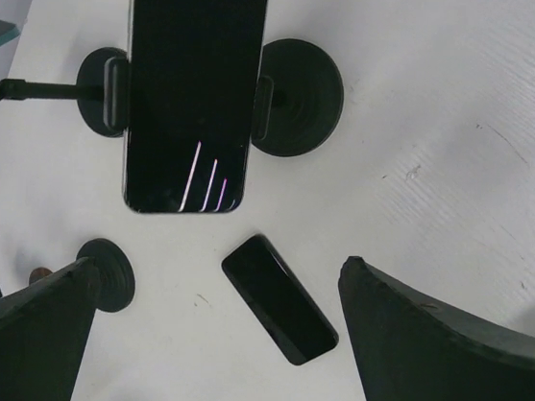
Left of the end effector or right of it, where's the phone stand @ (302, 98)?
right

